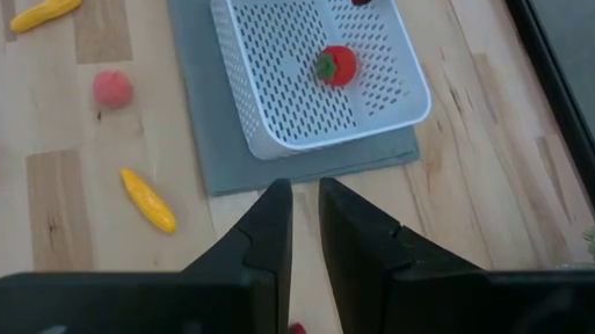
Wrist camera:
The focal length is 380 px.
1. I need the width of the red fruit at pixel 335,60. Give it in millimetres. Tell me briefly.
The estimated width of the red fruit at pixel 335,60 is 39 mm.
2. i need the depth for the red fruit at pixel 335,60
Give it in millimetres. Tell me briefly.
The depth of the red fruit at pixel 335,60 is 355 mm.
